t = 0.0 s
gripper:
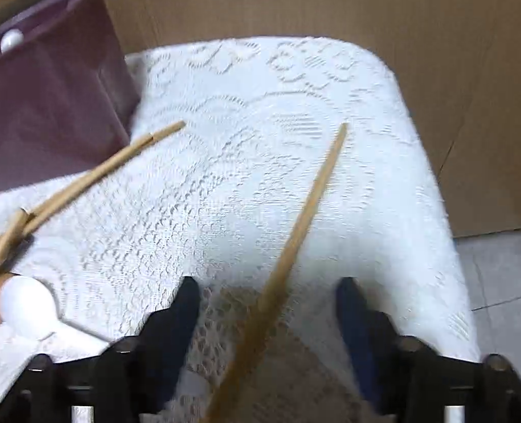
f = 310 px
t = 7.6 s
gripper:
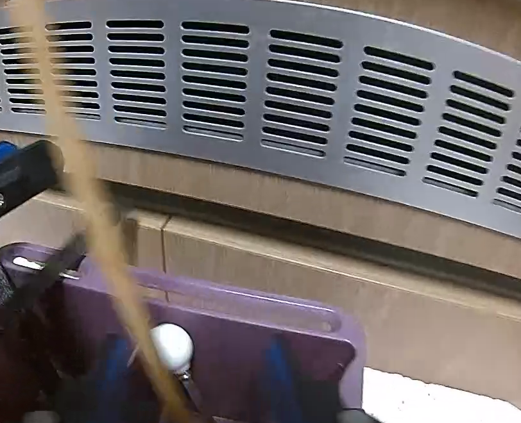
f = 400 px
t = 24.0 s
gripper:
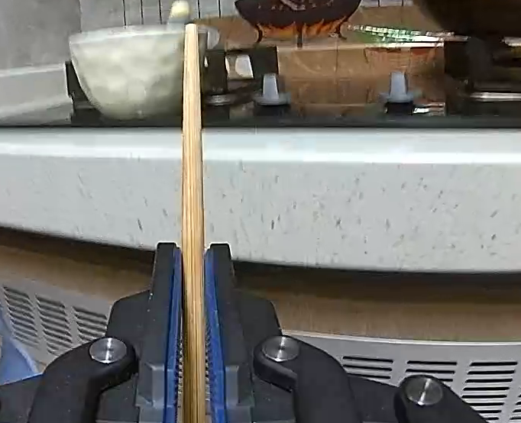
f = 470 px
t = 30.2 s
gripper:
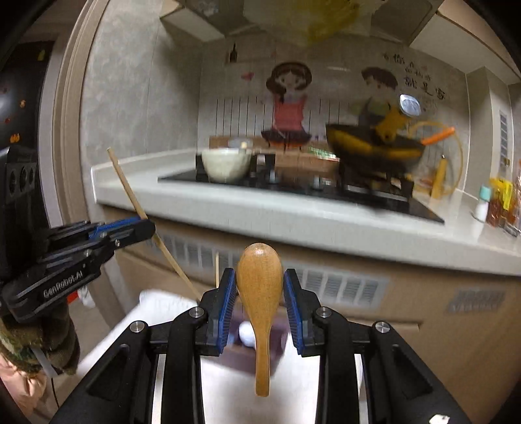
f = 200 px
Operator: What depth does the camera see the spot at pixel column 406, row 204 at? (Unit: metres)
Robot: 0.380
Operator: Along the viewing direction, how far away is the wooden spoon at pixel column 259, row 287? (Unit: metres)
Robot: 0.116
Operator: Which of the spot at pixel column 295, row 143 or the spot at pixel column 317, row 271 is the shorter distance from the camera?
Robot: spot at pixel column 317, row 271
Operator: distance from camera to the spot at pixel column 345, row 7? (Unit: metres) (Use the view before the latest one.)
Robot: 0.713
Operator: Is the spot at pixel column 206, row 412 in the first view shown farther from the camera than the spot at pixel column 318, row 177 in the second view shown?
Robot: no
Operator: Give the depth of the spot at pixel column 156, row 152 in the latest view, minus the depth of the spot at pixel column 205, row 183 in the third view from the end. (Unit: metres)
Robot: 0.493
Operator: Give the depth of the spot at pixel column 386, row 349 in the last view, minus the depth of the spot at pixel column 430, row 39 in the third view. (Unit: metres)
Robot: -0.629
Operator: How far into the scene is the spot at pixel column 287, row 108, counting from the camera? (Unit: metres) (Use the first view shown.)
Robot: 0.195
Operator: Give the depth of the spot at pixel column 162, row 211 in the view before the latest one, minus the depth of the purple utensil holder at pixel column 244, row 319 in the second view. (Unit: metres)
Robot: 0.073
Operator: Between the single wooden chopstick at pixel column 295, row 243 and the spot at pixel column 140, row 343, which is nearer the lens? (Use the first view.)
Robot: spot at pixel column 140, row 343
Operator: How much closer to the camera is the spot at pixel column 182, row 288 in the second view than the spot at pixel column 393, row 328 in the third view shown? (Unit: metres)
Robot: 0.078
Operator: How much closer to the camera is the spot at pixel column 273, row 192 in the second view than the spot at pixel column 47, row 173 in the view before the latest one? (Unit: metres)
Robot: 0.060
